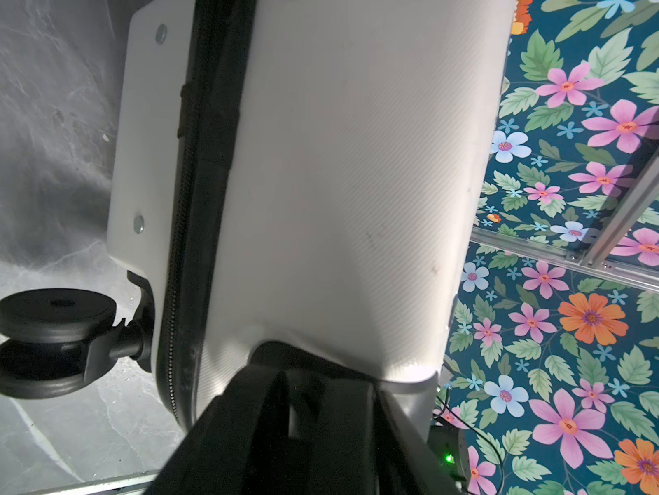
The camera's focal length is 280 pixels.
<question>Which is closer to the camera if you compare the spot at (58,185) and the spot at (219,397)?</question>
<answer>The spot at (219,397)</answer>
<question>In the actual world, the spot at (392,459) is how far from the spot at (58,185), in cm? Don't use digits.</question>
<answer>Twenty-eight centimetres</answer>
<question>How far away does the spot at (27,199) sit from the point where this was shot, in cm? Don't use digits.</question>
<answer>Nineteen centimetres</answer>
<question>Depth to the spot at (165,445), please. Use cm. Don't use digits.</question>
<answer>Thirty-five centimetres</answer>
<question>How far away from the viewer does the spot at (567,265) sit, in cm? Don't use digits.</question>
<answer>Eighty-one centimetres</answer>
